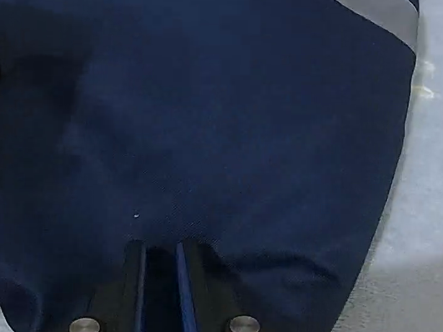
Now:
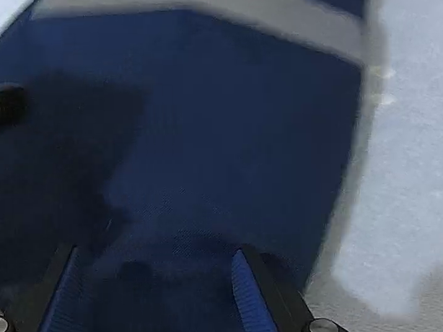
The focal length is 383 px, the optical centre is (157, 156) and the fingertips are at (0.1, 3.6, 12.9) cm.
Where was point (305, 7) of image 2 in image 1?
out of view
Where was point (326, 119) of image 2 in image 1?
[379, 101]
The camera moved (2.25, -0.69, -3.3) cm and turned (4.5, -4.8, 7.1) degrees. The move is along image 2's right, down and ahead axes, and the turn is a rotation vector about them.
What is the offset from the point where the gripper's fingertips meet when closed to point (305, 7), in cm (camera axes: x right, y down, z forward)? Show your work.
Same point in image 1: out of view, so can't triangulate
Depth by eye ≈ 18.1 cm
Right of the camera ≈ 7.8 cm
Down from the camera ≈ -7.9 cm
Offset = (right, down, depth) - fingertips = (7.8, -7.9, 18.1) - (0.1, 3.6, 12.9) = (7.7, -11.5, 5.2) cm
Between the fingers? no
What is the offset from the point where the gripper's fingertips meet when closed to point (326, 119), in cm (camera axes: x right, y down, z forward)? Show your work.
Same point in image 1: (379, 101)
Lens distortion: too large to triangulate
Depth by eye ≈ 16.6 cm
Right of the camera ≈ 7.9 cm
Down from the camera ≈ -1.7 cm
Offset = (right, down, depth) - fingertips = (7.9, -1.7, 16.6) - (0.1, 3.6, 12.9) = (7.8, -5.3, 3.7) cm
Between the fingers? no
